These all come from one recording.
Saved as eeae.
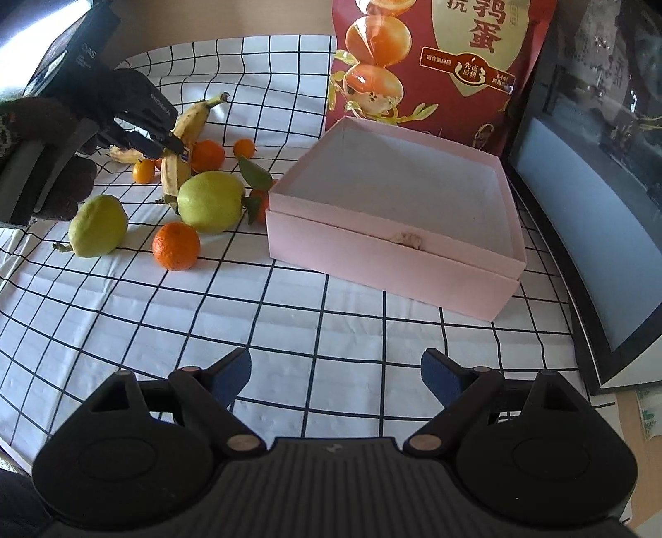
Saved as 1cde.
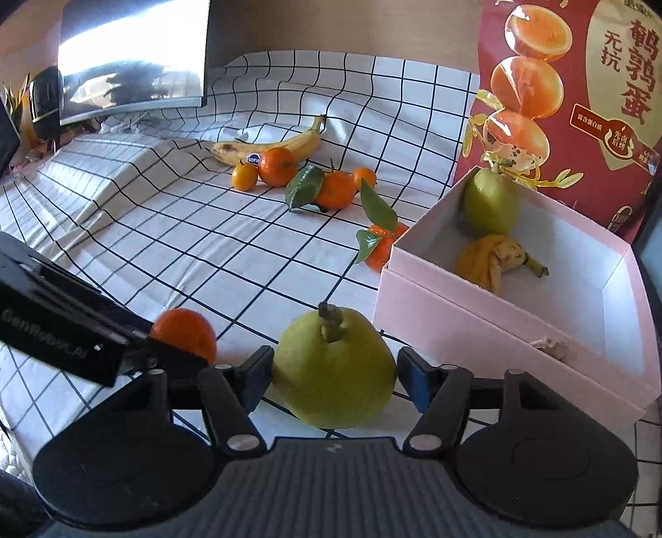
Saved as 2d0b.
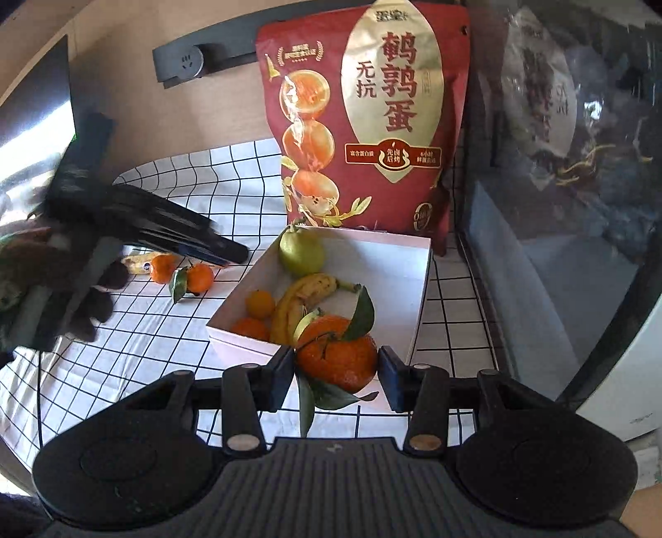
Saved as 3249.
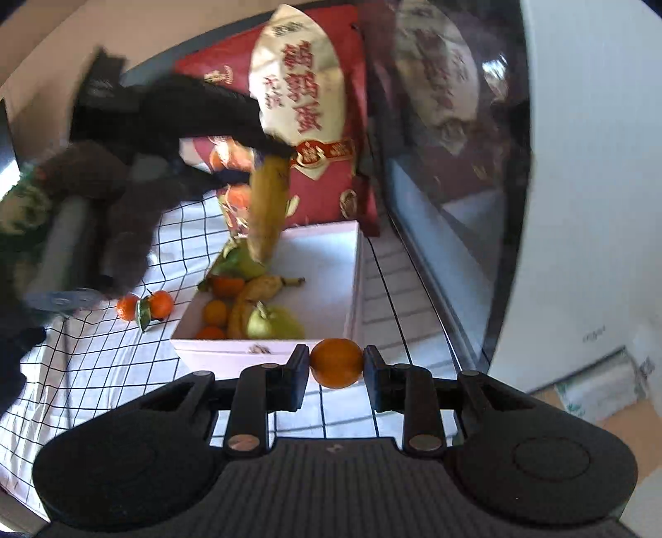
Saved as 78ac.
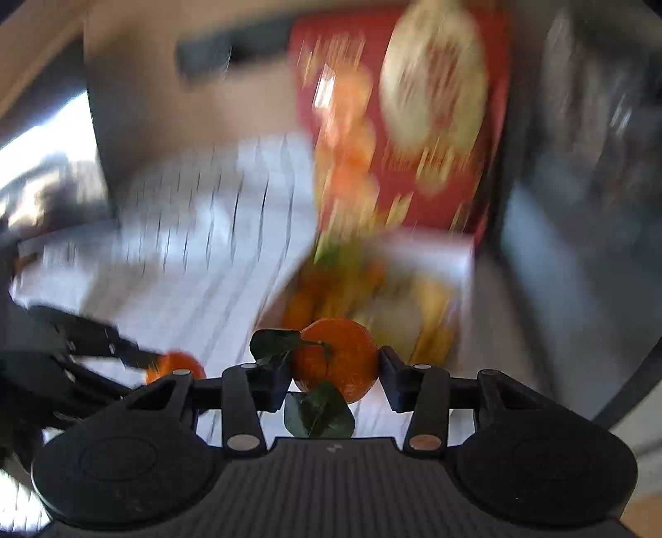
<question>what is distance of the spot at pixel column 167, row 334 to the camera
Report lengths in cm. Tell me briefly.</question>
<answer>Close to 39.3 centimetres.</answer>
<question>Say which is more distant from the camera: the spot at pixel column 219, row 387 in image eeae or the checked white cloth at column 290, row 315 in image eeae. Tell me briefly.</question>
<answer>The checked white cloth at column 290, row 315 in image eeae is farther.</answer>
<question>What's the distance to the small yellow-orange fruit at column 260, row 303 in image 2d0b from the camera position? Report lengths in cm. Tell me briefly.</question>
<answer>Its depth is about 34.0 centimetres.</answer>
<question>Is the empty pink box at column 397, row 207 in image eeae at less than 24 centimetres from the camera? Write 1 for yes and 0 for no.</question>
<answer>0</answer>
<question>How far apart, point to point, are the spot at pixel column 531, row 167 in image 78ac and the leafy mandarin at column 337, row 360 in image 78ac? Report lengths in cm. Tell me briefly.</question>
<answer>Roughly 41.3 centimetres.</answer>
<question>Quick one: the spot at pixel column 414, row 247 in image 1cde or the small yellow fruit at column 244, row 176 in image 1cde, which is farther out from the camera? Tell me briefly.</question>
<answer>The small yellow fruit at column 244, row 176 in image 1cde, by depth.</answer>
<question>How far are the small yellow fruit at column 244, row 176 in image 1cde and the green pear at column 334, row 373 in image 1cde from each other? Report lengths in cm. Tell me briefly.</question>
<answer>About 28.7 centimetres, straight-line.</answer>
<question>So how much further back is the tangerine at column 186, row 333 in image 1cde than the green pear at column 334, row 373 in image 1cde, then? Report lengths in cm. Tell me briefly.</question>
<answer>The gap is 3.8 centimetres.</answer>
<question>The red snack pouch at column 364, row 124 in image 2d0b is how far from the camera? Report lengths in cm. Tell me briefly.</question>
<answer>33.1 centimetres or so.</answer>
